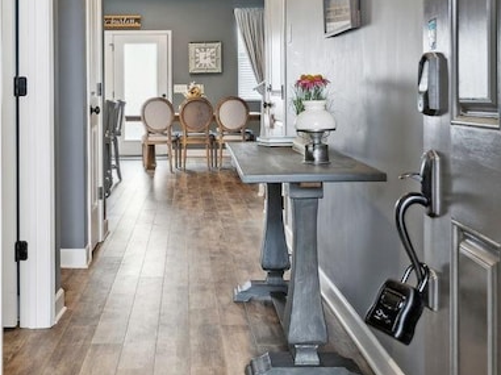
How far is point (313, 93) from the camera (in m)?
2.960
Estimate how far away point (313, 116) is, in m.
2.814
